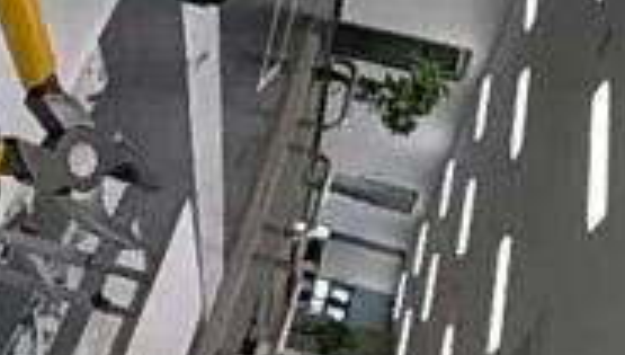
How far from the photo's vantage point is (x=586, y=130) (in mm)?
6334

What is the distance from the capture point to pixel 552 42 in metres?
8.257

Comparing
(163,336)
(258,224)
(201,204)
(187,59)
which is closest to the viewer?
(163,336)

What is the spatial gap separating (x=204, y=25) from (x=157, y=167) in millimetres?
931

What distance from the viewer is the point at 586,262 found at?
5.504m

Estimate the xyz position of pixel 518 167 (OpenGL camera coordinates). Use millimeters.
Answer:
(2225, 119, -8368)

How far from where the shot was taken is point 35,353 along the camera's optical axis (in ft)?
9.167

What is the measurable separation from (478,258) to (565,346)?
366.4 centimetres

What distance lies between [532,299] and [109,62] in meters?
4.716

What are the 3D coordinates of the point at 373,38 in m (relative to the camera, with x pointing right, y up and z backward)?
(0.839, 1.999, -10.678)

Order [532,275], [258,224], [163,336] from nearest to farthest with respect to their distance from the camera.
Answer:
[163,336], [532,275], [258,224]

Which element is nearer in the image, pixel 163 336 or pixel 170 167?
pixel 163 336

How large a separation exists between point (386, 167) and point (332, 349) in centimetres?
326.0

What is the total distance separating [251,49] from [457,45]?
5.193 metres

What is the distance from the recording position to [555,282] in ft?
19.721

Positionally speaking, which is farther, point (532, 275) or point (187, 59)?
point (532, 275)

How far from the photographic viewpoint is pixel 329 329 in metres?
12.831

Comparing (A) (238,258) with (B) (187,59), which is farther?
(A) (238,258)

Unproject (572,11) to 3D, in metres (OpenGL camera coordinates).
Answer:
(2.617, 1.695, -7.763)

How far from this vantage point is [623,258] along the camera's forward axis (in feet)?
15.819

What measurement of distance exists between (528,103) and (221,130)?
14.623ft

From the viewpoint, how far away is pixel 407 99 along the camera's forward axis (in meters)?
9.252

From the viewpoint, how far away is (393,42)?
10625 millimetres
